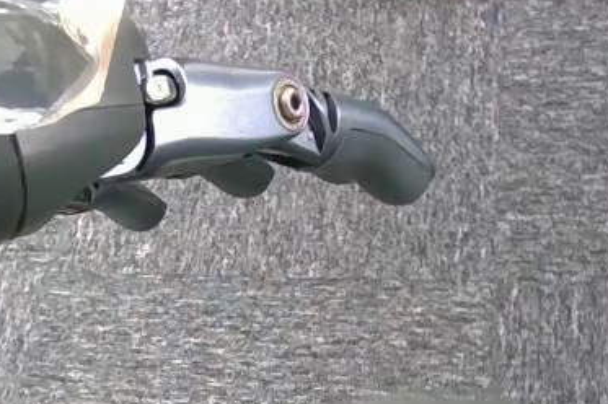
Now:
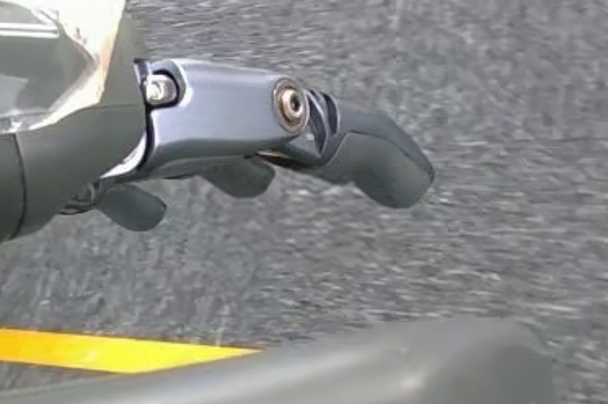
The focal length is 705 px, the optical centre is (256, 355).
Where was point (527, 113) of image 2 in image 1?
out of view
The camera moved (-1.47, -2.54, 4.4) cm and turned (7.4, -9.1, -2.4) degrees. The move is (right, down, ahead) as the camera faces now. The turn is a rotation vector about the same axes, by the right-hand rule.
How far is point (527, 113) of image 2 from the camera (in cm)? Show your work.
Match in image 1: out of view, so can't triangulate
Depth ≈ 49.3 cm
